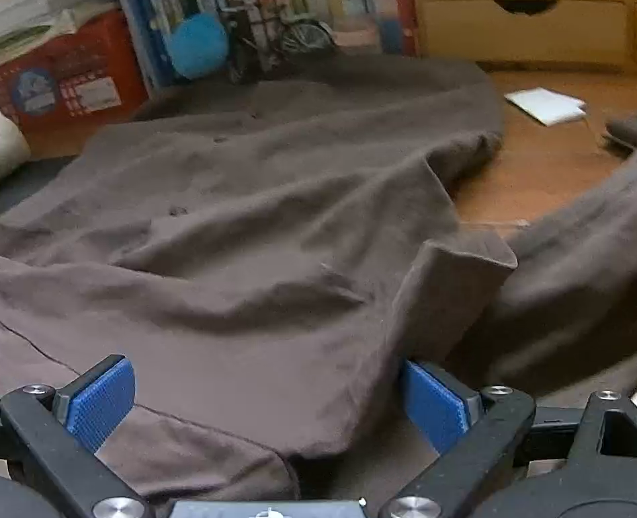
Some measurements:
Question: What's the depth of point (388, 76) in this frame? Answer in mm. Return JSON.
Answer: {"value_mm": 486}

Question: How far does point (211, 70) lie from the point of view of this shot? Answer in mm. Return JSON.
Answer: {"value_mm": 573}

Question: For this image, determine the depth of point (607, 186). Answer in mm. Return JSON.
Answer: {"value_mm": 220}

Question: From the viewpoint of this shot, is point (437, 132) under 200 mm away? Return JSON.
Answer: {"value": false}

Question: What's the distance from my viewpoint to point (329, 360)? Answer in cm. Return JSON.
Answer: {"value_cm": 21.7}

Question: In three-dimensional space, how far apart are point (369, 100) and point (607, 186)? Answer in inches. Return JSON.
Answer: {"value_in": 11.0}

